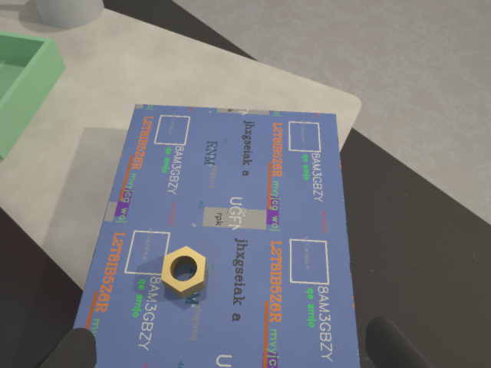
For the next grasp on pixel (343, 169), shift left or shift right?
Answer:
Right
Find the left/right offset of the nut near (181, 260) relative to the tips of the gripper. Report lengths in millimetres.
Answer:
Left by 32 mm
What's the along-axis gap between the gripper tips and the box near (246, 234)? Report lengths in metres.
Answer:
0.125 m
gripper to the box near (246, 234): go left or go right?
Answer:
Right
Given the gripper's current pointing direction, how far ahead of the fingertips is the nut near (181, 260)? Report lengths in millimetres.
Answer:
107 mm
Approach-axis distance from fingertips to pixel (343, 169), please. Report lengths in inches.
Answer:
8.1 in
